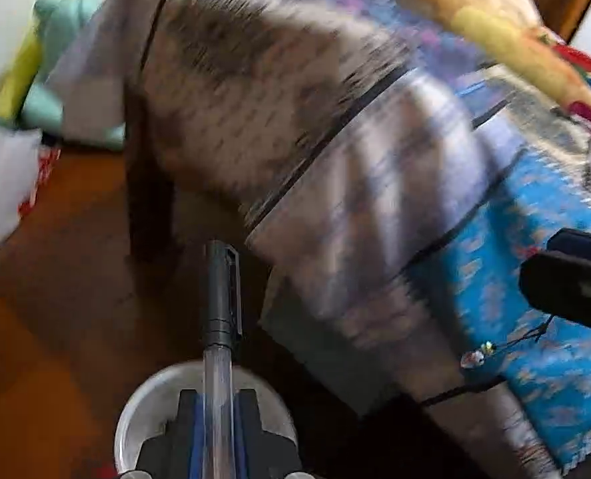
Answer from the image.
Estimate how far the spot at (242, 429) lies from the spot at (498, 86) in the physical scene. Measured in 3D, the distance from the spot at (498, 86) to the spot at (242, 429) is 502 mm.
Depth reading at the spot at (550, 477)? The estimated depth of the spot at (550, 477) from the camera is 272 mm.
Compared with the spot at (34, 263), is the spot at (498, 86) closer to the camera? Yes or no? yes
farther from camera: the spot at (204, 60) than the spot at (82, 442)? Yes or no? no
